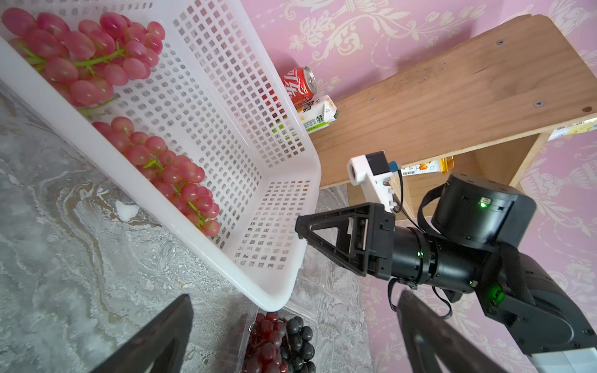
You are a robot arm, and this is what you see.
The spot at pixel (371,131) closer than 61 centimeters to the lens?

Yes.

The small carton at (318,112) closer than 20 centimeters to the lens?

No.

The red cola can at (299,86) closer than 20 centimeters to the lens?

No.

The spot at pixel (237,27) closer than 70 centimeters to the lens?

Yes.

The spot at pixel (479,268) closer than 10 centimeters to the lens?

No.

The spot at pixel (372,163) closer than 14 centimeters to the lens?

No.

